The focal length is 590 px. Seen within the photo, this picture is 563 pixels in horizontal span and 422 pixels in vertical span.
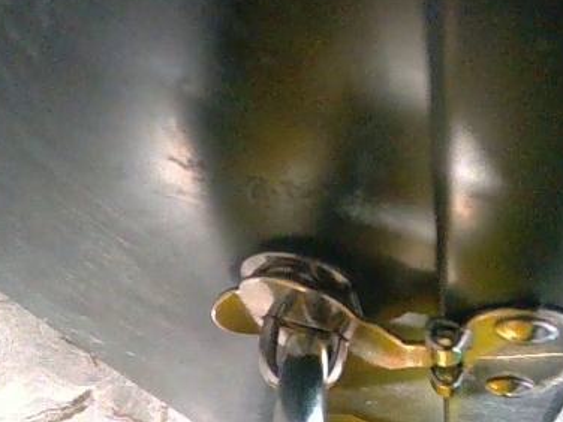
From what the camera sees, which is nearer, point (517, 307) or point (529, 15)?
point (529, 15)

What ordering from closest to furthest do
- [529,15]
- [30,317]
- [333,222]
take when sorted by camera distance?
1. [529,15]
2. [333,222]
3. [30,317]

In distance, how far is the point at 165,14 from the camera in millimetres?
51

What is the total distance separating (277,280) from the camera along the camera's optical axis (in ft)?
0.241

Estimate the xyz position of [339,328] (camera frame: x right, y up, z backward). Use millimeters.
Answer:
(8, -15, -77)

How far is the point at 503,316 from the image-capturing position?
0.220ft

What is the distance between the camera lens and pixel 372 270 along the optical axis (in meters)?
0.071

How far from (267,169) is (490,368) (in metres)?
0.041

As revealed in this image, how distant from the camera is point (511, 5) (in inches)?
1.64

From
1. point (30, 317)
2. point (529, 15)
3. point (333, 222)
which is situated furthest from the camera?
point (30, 317)

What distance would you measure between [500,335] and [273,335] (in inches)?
1.09

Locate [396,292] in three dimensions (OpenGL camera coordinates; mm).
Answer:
(14, -10, -73)

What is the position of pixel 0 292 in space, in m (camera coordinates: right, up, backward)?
(-0.060, -0.017, -0.123)

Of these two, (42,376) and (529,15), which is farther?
(42,376)

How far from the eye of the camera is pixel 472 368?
78 millimetres

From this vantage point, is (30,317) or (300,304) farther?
(30,317)

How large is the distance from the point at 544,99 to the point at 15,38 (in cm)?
5.0

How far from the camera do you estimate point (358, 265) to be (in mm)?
71

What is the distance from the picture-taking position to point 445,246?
63mm

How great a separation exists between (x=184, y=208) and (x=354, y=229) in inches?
0.87

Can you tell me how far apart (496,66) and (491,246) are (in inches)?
0.84

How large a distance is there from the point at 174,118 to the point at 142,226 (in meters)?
0.024

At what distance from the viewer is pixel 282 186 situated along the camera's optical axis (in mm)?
64
